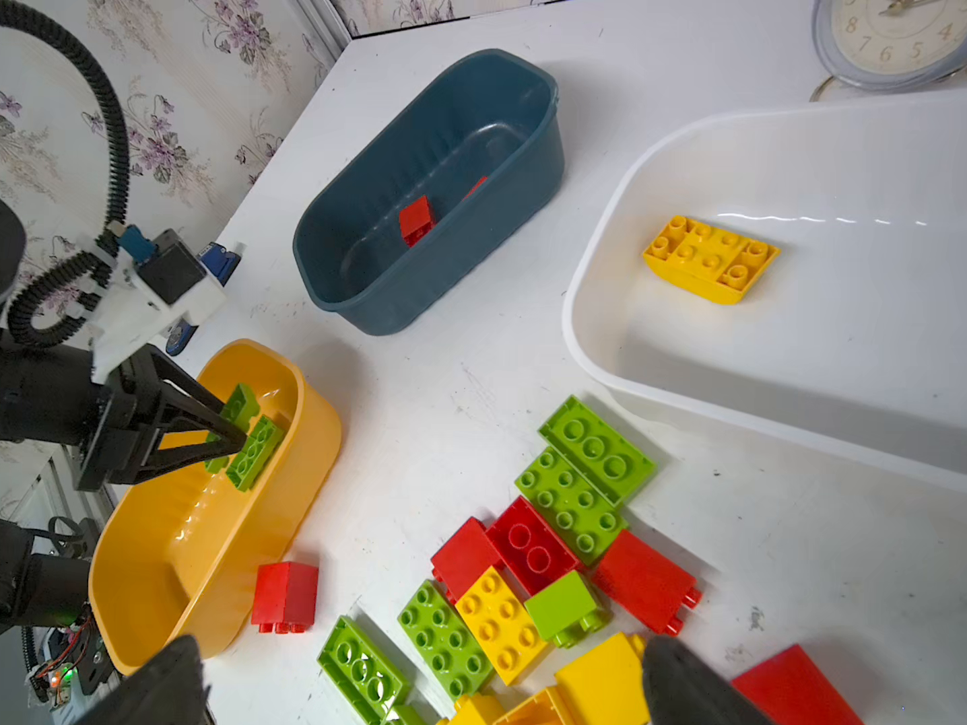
To line up with the yellow brick located at x=601, y=682, the gripper should sidestep right.
The correct sideways move for the gripper to avoid the white tray located at x=883, y=355 is to the left.
For the yellow brick located at x=601, y=682 to get to the green brick located at x=443, y=641, it must be dragged across the image to the left.
Since the oblong green lego located at x=582, y=517 won't move, the white tray located at x=883, y=355 must go to the left in the image to meet it.
The white tray located at x=883, y=355 is the target; the vertical direction the oblong green lego located at x=582, y=517 needs to travel in the image is up.
The way the yellow brick located at x=601, y=682 must go, vertically in the frame, to land at the white tray located at x=883, y=355 is up.
For the green brick located at x=443, y=641 versus the white tray located at x=883, y=355 in the camera frame, the vertical direction is down.
